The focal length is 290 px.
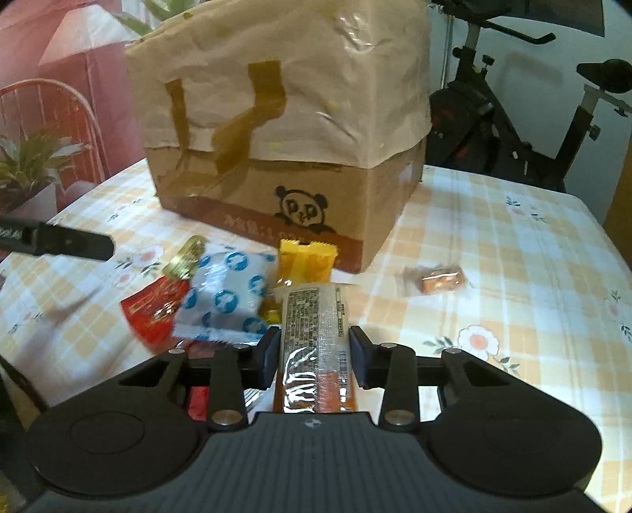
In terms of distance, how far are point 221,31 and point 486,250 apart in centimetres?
29.0

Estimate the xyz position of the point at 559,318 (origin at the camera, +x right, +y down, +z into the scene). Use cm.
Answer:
(19.6, 4.6, 17.0)

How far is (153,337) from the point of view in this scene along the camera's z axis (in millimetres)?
190

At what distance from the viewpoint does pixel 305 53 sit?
0.465 feet

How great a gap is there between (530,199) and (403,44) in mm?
300

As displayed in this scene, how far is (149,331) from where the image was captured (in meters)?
0.192

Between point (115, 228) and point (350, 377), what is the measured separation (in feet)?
1.213

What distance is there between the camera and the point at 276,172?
8.39 inches

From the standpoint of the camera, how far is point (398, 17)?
138 millimetres

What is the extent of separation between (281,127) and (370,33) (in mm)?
87

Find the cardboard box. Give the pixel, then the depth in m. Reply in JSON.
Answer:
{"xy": [276, 130], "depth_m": 0.185}

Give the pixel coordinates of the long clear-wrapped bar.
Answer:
[316, 336]

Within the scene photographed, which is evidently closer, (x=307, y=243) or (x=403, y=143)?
(x=403, y=143)

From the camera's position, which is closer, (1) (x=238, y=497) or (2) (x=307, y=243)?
(1) (x=238, y=497)

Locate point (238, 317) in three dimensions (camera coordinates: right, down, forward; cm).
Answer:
(-4.7, 3.6, 18.0)

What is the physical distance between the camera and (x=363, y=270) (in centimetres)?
23.2

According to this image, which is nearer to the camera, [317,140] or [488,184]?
[317,140]

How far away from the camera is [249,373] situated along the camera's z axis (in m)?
0.089

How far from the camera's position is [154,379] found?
0.073 metres
